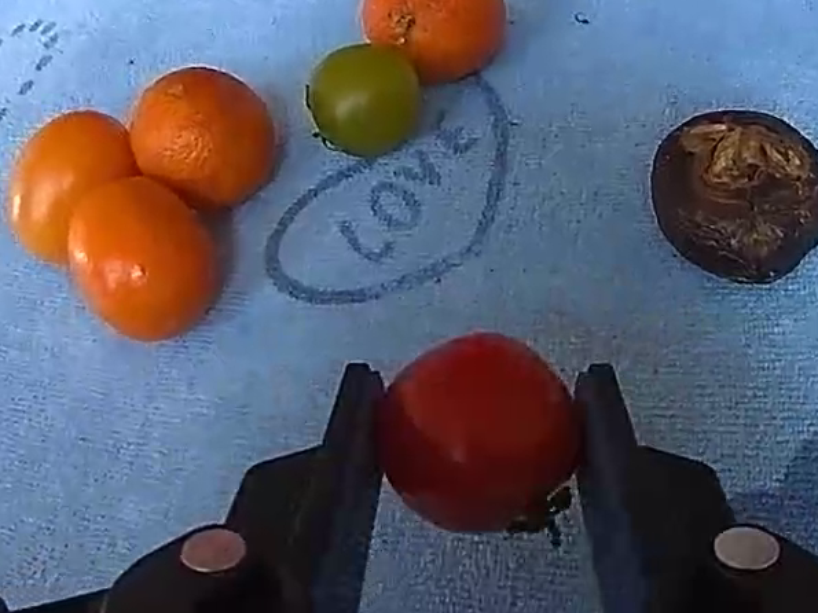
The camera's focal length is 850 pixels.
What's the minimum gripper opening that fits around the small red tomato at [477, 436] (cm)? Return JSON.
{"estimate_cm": 2.9}
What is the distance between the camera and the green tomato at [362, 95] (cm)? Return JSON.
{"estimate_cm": 21.3}
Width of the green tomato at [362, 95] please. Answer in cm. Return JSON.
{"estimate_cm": 3.0}
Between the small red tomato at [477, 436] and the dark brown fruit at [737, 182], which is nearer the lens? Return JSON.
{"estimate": "small red tomato"}
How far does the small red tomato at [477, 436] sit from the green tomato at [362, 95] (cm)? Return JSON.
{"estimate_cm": 12.1}
